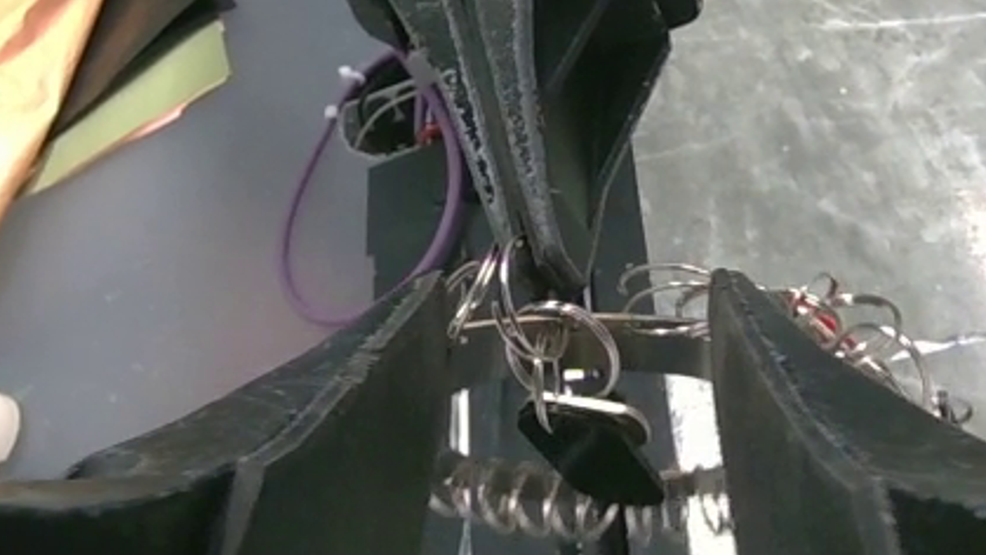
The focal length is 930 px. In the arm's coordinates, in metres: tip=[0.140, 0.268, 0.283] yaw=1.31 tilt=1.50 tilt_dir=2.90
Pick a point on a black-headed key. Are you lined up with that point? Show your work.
Black-headed key: at (594, 443)
Going straight down, the gripper lands at: (626, 350)
Gap right in the picture ≈ -0.009 m
Gap up in the picture ≈ -0.013 m
Picture right, in the arm's axes = (cos(yaw), sin(yaw)) = (cos(1.31), sin(1.31)) = (0.258, 0.966)
Picture up, in the arm's axes = (-sin(yaw), cos(yaw)) = (-0.966, 0.258)
Move = gap right × picture right + gap up × picture up = -0.009 × (0.258, 0.966) + (-0.013) × (-0.966, 0.258) = (0.010, -0.012) m
Target = tip + move = (0.140, 0.268) + (0.010, -0.012) = (0.150, 0.256) m
Distance to move = √(0.010² + (-0.012)²) = 0.016 m
Lined up (within 0.02 m)? 0.016 < 0.02, so yes
